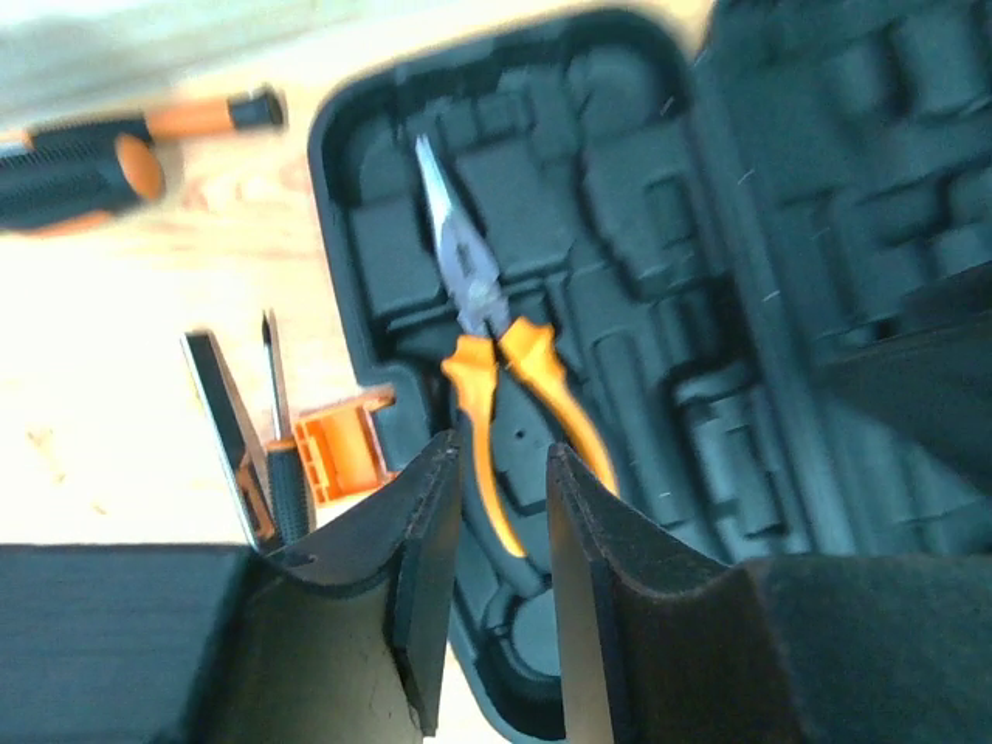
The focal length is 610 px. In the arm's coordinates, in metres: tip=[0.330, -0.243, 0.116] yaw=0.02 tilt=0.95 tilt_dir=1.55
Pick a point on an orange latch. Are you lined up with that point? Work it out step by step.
Orange latch: at (335, 437)
Spot straight below the gripper: (493, 443)
Error right in the image ≈ -0.061 m
Error up in the image ≈ 0.000 m
Image right, in the arm's axes = (cos(yaw), sin(yaw)) = (cos(0.02), sin(0.02)) = (1.000, 0.020)
Image up, in the arm's axes = (-sin(yaw), cos(yaw)) = (-0.020, 1.000)
Move = error right × image right + error up × image up = -0.061 × (1.000, 0.020) + 0.000 × (-0.020, 1.000) = (-0.061, -0.001) m
Goal = tip + move = (0.330, -0.243) + (-0.061, -0.001) = (0.269, -0.244) m
Distance to move = √((-0.061)² + (-0.001)²) = 0.061 m
Lined up (within 0.02 m)? 0.061 ≥ 0.02, so no
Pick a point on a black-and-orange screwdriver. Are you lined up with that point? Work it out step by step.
Black-and-orange screwdriver: at (70, 174)
Spot straight below the gripper: (493, 443)
Error right in the image ≈ -0.151 m
Error up in the image ≈ 0.090 m
Image right, in the arm's axes = (cos(yaw), sin(yaw)) = (cos(0.02), sin(0.02)) = (1.000, 0.020)
Image up, in the arm's axes = (-sin(yaw), cos(yaw)) = (-0.020, 1.000)
Move = error right × image right + error up × image up = -0.151 × (1.000, 0.020) + 0.090 × (-0.020, 1.000) = (-0.153, 0.087) m
Goal = tip + move = (0.330, -0.243) + (-0.153, 0.087) = (0.177, -0.156) m
Distance to move = √((-0.153)² + 0.087²) = 0.176 m
Lined up (within 0.02 m)? 0.176 ≥ 0.02, so no
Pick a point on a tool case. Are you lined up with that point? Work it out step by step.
Tool case: at (724, 223)
Spot straight below the gripper: (493, 443)
Error right in the image ≈ 0.083 m
Error up in the image ≈ 0.082 m
Image right, in the arm's axes = (cos(yaw), sin(yaw)) = (cos(0.02), sin(0.02)) = (1.000, 0.020)
Image up, in the arm's axes = (-sin(yaw), cos(yaw)) = (-0.020, 1.000)
Move = error right × image right + error up × image up = 0.083 × (1.000, 0.020) + 0.082 × (-0.020, 1.000) = (0.081, 0.084) m
Goal = tip + move = (0.330, -0.243) + (0.081, 0.084) = (0.411, -0.159) m
Distance to move = √(0.081² + 0.084²) = 0.117 m
Lined up (within 0.02 m)? 0.117 ≥ 0.02, so no
